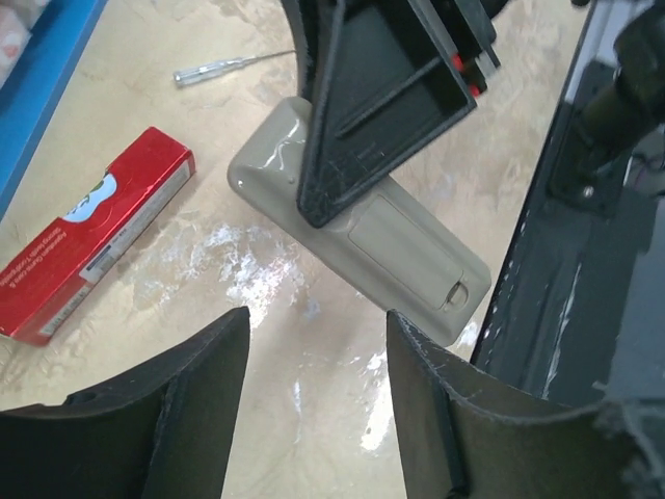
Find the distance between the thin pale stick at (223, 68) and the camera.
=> about 0.414 meters
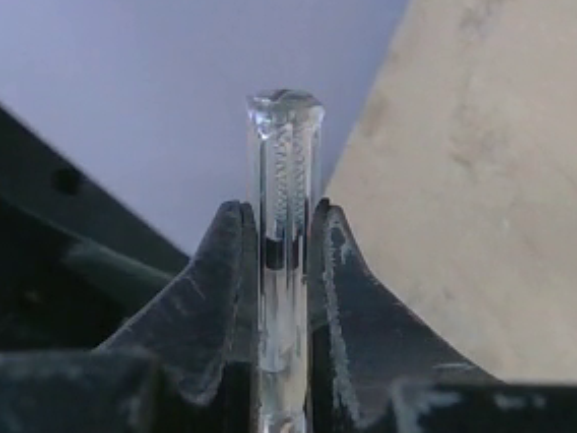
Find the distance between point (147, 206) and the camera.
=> about 0.769 meters
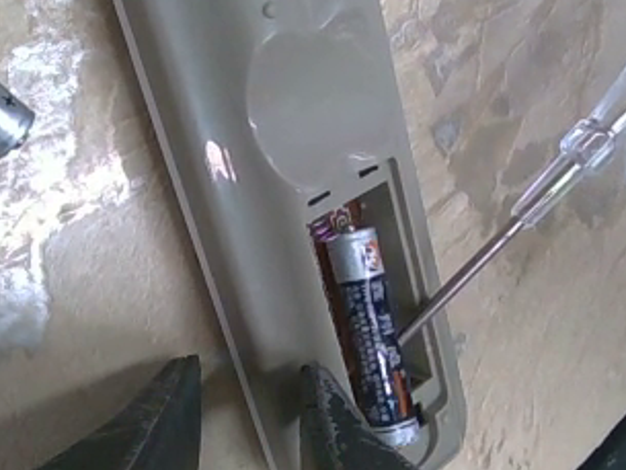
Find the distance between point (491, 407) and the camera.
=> about 0.217 meters
